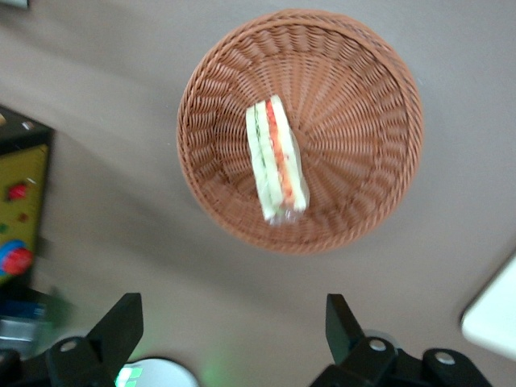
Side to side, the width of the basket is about 11.4 inches.
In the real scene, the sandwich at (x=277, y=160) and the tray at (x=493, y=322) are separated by 17.3 inches, point to point.
